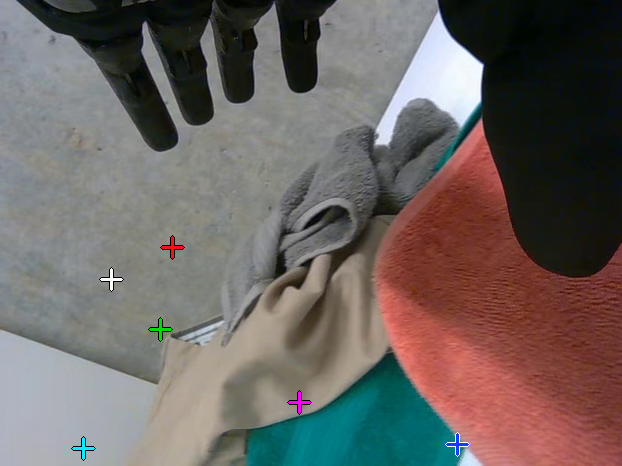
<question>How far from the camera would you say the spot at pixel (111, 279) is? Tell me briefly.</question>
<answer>Approximately 0.616 m.</answer>
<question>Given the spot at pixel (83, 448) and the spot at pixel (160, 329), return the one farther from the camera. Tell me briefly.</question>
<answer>Farther: the spot at pixel (160, 329)</answer>
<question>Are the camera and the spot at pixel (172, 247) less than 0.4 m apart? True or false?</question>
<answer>false</answer>
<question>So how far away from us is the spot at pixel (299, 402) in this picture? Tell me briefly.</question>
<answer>Depth: 0.247 m.</answer>
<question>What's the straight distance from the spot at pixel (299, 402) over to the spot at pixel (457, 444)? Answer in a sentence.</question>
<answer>They're about 0.097 m apart.</answer>
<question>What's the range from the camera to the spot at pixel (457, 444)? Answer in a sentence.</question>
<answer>That's 0.207 m.</answer>
